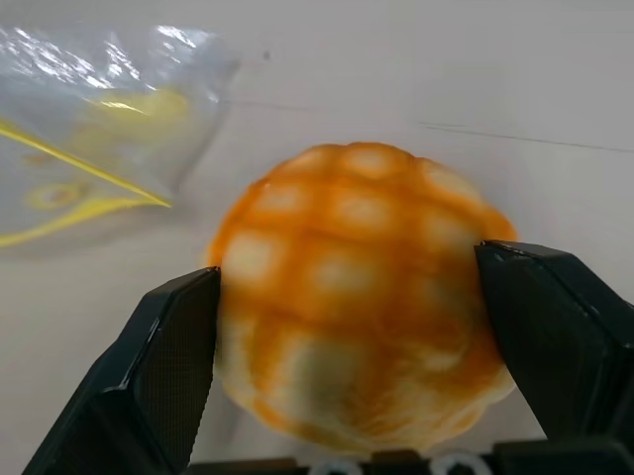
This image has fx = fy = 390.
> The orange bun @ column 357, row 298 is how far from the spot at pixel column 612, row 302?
42 millimeters.
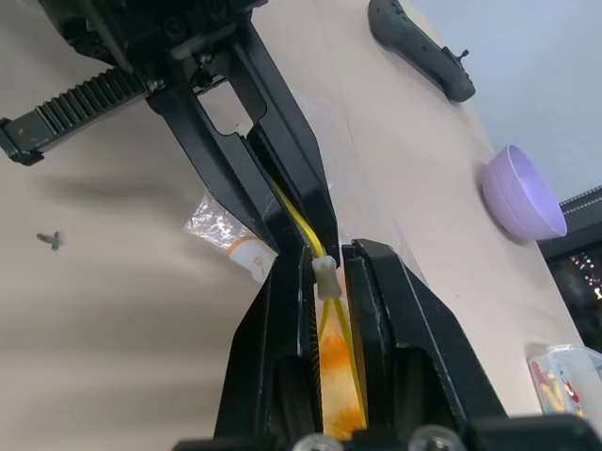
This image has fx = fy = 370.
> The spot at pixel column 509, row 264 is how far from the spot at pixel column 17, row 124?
460 millimeters.
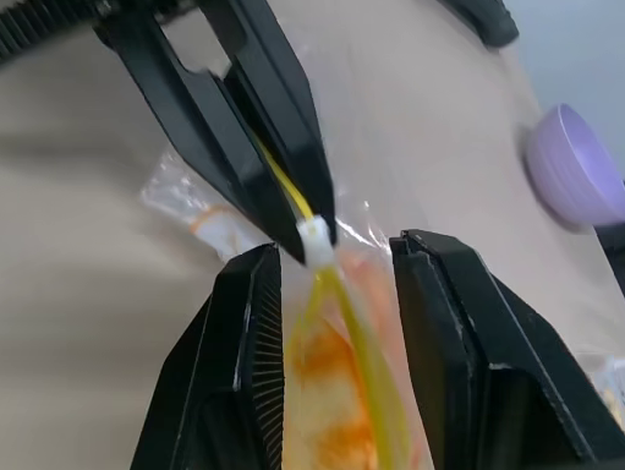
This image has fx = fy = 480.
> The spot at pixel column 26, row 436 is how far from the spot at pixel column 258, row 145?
100 millimeters.
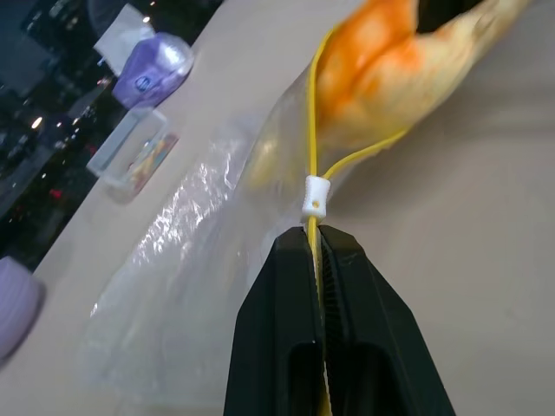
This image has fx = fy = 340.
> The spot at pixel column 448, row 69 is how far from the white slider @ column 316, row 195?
66 millimeters.
